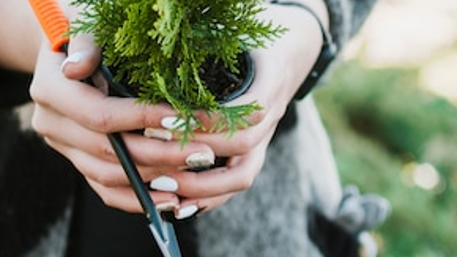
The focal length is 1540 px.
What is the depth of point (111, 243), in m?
1.190
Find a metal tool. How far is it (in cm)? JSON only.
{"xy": [57, 43], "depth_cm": 95.6}
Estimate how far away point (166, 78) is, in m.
0.899
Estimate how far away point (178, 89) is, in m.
0.903
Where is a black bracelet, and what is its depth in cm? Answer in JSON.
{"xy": [323, 51], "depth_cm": 113.2}
